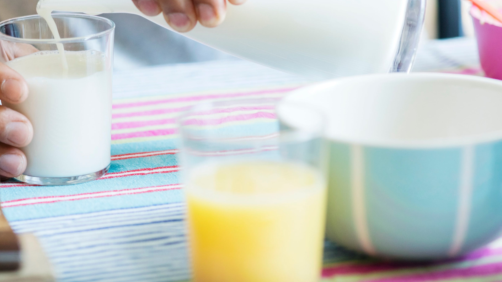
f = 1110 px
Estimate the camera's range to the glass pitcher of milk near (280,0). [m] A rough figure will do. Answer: It's about 0.70m away.
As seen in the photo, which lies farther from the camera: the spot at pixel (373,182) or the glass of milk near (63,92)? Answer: The glass of milk near (63,92) is further.
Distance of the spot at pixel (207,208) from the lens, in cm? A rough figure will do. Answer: Close to 52cm.
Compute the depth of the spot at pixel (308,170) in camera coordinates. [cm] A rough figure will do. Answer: Approximately 53cm.
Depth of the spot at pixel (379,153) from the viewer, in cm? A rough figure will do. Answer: It's 53cm away.
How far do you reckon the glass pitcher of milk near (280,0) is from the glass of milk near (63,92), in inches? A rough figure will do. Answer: Best guess: 6in.
